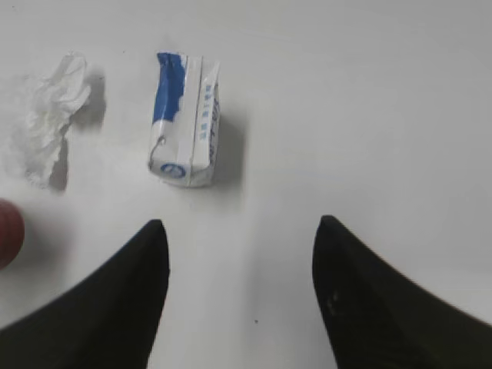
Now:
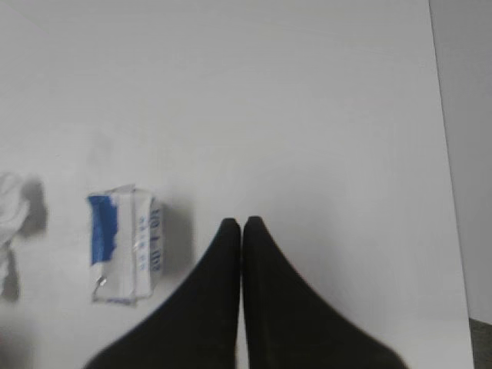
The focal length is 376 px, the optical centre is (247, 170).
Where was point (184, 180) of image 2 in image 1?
[243, 95]
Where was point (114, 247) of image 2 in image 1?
[178, 109]
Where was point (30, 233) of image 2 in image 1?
[85, 125]
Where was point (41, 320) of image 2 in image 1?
[87, 212]
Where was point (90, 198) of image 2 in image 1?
[159, 55]
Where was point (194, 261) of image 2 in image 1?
[245, 178]
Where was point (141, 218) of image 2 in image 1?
[207, 86]
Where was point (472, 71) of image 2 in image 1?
out of view
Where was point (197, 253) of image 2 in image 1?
[249, 170]
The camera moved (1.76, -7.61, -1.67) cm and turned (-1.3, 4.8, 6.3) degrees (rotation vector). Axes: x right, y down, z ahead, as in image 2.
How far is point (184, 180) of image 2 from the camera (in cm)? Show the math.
Match in image 1: (243, 95)
Lens distortion: small
With the camera's turn undone = (243, 95) rotated by (1.3, -4.8, -6.3) degrees = (203, 88)
Parallax in y = 88 − 180 = -92 px
Pixels from centre = 88 − 170 = -82 px
Depth = (focal length × move down − pixels from centre × move ahead) ÷ parallax = (376 × (-7.61) − (-82) × (-1.67)) ÷ (-92) = (-2861.36 − 136.94) ÷ (-92) = -2998.3 ÷ (-92) = 32.6 cm
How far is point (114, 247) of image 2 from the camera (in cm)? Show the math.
Match in image 1: (178, 109)
Lens distortion: small
With the camera's turn undone = (178, 109) rotated by (1.3, -4.8, -6.3) degrees = (138, 109)
Parallax in y = 109 − 247 = -138 px
Pixels from centre = 109 − 170 = -61 px
Depth = (focal length × move down − pixels from centre × move ahead) ÷ parallax = (376 × (-7.61) − (-61) × (-1.67)) ÷ (-138) = (-2861.36 − 101.87) ÷ (-138) = -2963.23 ÷ (-138) = 21.5 cm
